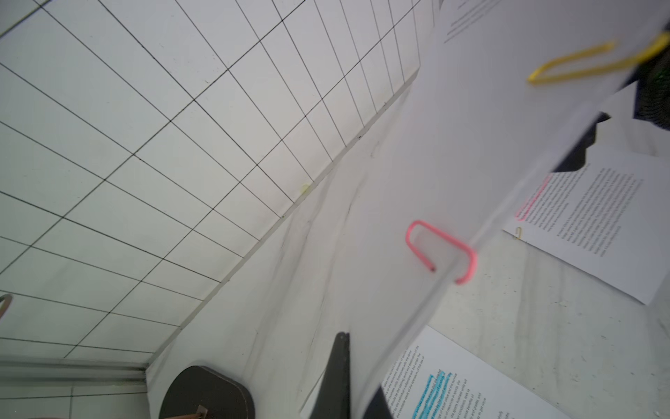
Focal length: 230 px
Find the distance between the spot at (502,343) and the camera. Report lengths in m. 0.319 meters
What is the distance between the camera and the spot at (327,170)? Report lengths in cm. 63.0 centimeters
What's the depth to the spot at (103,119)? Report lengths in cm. 34.8 centimeters
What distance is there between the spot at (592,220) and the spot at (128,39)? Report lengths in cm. 71.0 centimeters
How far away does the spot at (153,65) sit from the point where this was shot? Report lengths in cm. 35.6 centimeters
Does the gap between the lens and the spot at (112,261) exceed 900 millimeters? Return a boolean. False
